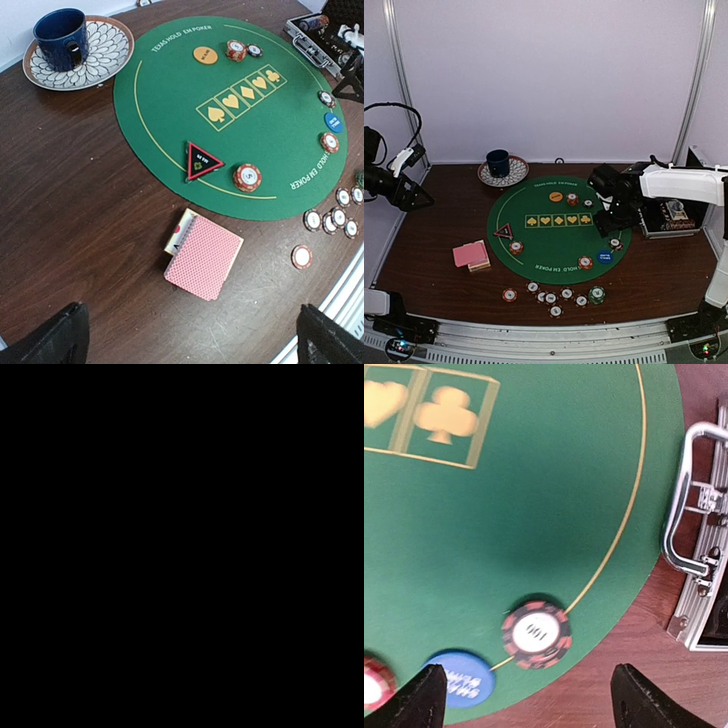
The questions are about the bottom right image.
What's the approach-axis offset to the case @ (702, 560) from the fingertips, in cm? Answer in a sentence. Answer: The remaining forward travel before the fingers are even with the case @ (702, 560) is 6.4 centimetres.
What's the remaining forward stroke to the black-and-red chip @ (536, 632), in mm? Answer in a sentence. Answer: Looking down the gripper's axis, the fingertips are behind the black-and-red chip @ (536, 632) by 53 millimetres.
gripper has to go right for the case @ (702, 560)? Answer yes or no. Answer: Yes
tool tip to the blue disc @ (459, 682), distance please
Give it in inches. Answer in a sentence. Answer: Measured from the fingertips, the blue disc @ (459, 682) is 3.2 inches away.
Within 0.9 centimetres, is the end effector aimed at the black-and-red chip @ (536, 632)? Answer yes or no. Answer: No
